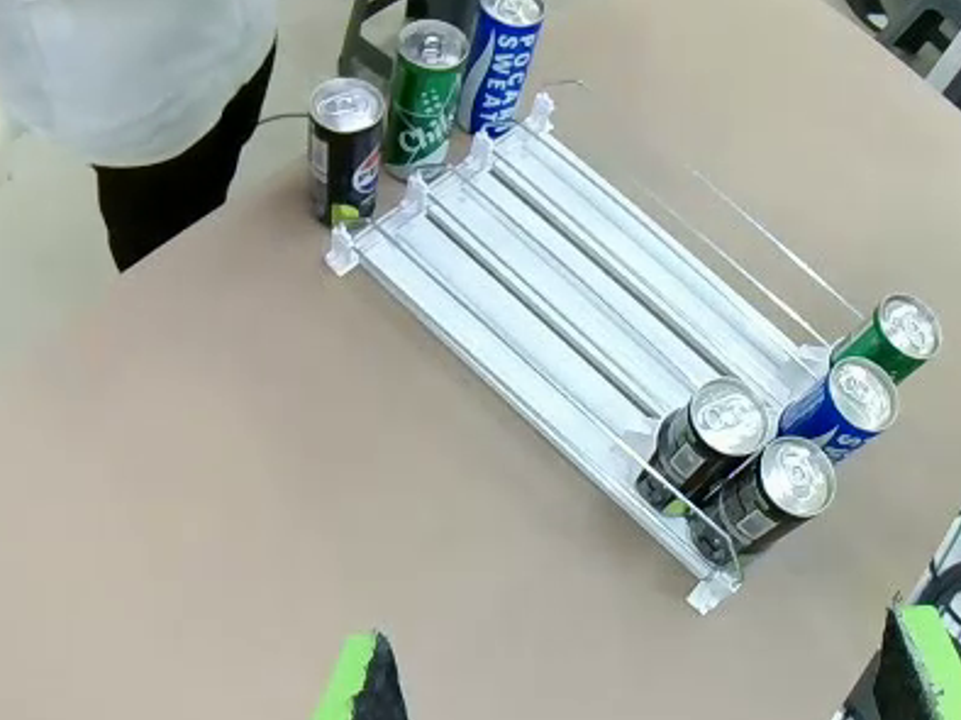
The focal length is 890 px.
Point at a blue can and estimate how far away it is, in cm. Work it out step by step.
Pixel: (852, 403)
Edge pixels: (816, 386), (868, 441)
Apparent size = √((868 - 816)² + (441 - 386)²) = 76 px
Actual size ≈ 4.8 cm
Distance = focal length × actual size / apparent size = 890 × 4.8 / 76 = 56.2 cm
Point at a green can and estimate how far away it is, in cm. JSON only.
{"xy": [901, 338], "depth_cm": 56.7}
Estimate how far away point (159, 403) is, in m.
0.563
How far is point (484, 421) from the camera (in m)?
0.621
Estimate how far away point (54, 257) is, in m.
1.482
